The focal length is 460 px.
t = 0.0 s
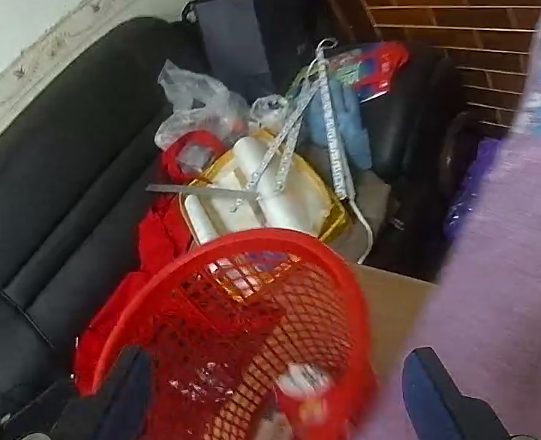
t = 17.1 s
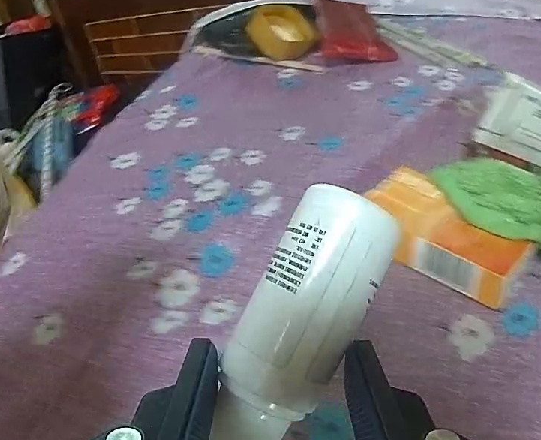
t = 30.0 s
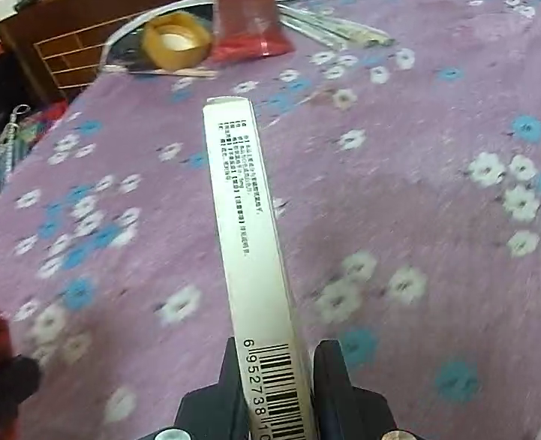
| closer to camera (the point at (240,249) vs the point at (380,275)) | the point at (240,249) |
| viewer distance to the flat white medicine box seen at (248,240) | 11 cm |
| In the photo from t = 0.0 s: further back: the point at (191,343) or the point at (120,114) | the point at (120,114) |
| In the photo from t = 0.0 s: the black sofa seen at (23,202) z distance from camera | 96 cm |
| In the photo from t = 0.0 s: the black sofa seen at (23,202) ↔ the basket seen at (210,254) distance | 80 cm |
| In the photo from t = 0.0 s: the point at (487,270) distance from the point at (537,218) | 5 cm |
